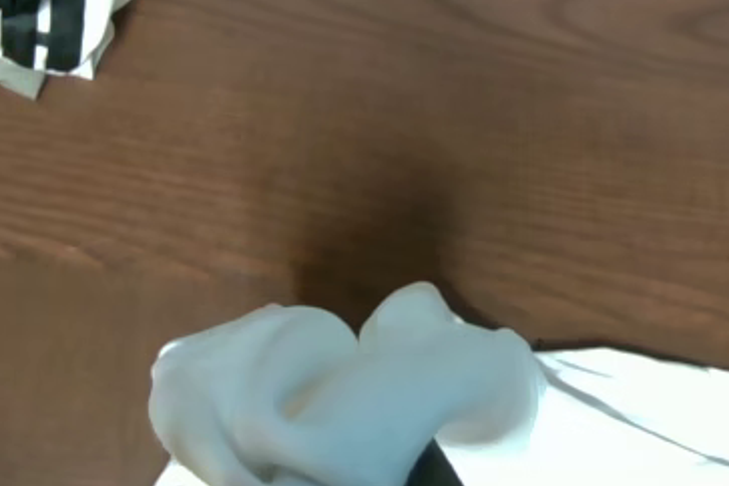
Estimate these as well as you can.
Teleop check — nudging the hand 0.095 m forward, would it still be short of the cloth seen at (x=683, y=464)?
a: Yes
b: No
a
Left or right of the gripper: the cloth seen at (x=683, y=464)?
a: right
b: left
a
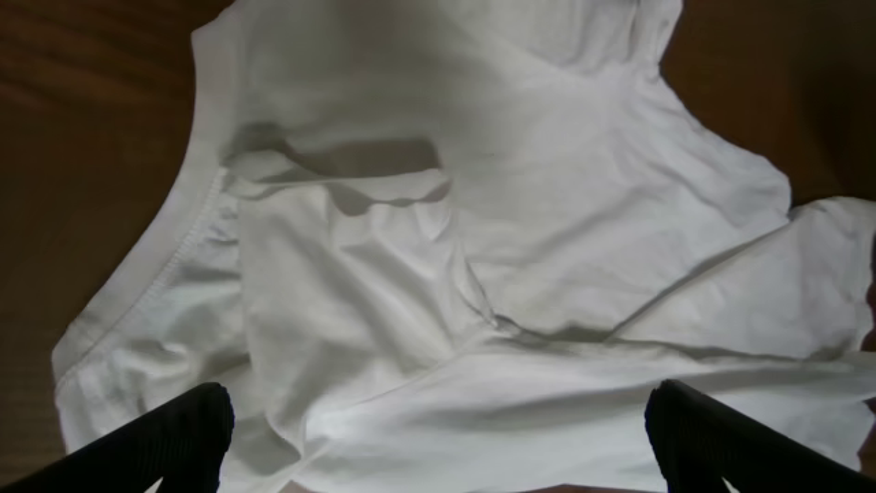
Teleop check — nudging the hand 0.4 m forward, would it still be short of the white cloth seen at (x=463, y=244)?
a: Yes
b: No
b
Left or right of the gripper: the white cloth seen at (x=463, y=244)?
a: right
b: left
a
